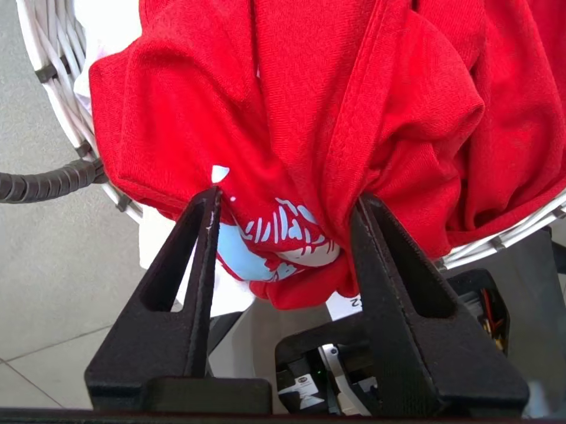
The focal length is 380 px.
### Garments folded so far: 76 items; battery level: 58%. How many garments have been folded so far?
So far, 76 items have been folded.

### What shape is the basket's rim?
The basket's rim is curved.

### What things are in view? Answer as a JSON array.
["red garment", "white cloth", "white basket", "black gripper jaws", "black ribbed tube", "grey tiled floor"]

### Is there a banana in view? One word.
No

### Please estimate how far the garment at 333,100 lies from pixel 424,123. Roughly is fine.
3 centimetres

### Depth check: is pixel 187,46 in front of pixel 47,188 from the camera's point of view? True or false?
True

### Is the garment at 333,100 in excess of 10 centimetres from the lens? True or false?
True

